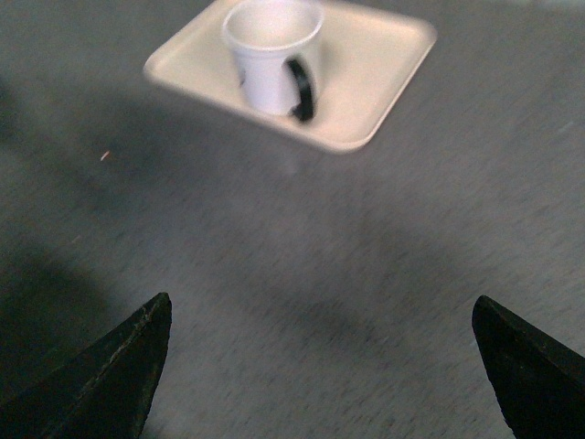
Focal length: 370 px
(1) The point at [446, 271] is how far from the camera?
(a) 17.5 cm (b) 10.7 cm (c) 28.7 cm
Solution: (c) 28.7 cm
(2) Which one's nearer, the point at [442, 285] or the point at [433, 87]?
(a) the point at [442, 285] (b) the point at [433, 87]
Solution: (a) the point at [442, 285]
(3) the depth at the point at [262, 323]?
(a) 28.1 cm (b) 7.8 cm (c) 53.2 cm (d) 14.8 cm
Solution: (a) 28.1 cm
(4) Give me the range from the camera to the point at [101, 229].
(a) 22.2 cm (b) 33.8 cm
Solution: (b) 33.8 cm
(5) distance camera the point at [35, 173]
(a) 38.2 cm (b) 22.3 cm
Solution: (a) 38.2 cm
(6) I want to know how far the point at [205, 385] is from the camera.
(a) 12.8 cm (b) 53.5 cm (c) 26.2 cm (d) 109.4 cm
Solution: (c) 26.2 cm
